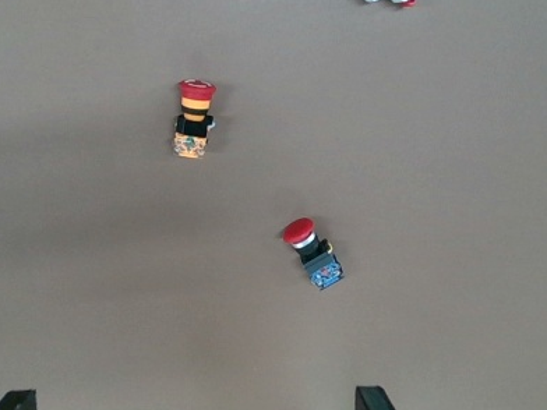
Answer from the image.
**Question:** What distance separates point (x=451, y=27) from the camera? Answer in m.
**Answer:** 0.560

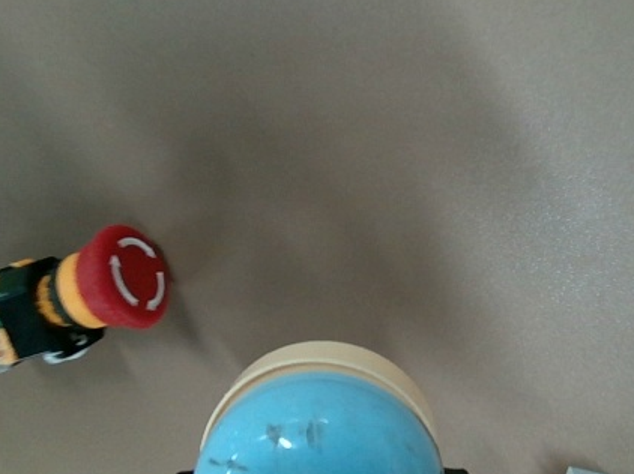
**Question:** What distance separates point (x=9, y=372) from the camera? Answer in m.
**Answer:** 0.246

